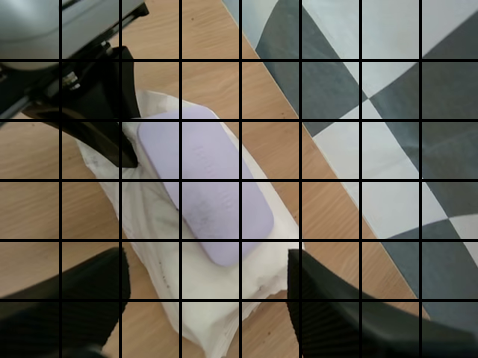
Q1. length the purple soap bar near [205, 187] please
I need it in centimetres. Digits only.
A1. 11.7

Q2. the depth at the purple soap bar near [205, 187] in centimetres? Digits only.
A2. 20.2

